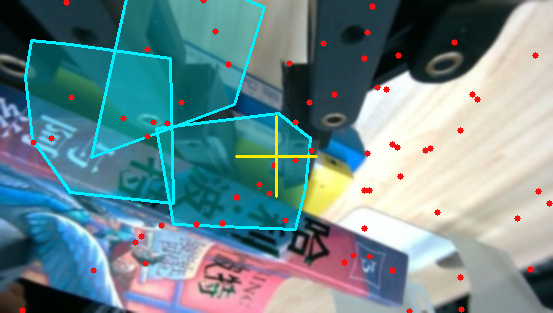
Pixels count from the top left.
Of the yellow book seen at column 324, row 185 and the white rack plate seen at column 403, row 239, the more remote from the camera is the white rack plate.
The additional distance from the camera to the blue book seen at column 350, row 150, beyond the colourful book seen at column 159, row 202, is 7.5 cm.
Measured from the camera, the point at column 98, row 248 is 15.9 cm away.
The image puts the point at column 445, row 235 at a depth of 27.4 cm.
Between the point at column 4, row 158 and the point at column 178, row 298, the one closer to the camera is the point at column 4, row 158.
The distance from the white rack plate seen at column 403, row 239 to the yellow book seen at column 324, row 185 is 16.9 cm.
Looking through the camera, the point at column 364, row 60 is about 5.5 cm away.
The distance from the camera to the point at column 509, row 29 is 14.1 cm.
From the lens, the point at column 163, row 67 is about 7.2 cm away.
